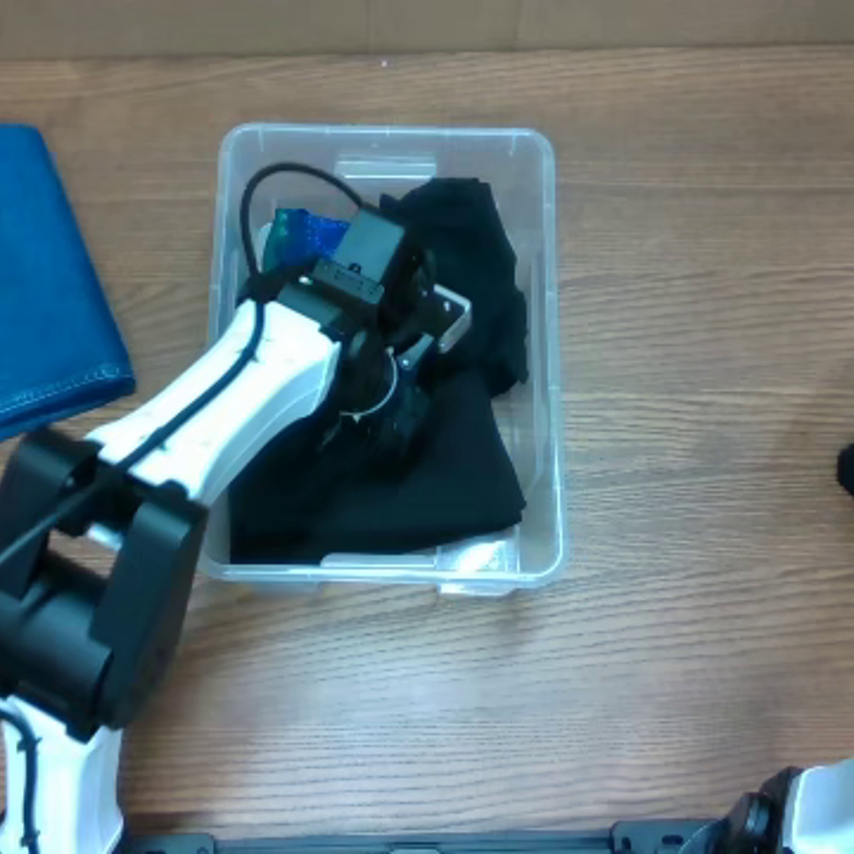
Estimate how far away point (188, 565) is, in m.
0.49
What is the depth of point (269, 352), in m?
0.59
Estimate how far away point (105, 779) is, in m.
0.63
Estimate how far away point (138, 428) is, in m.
0.52
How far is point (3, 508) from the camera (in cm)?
49.0
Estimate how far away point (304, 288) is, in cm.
65.4
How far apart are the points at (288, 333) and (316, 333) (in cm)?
1.8
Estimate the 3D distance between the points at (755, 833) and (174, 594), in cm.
43.8
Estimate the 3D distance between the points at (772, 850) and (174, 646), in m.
0.41
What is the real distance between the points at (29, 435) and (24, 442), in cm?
0.4
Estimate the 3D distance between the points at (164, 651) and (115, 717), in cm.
4.2
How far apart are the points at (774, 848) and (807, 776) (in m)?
0.05
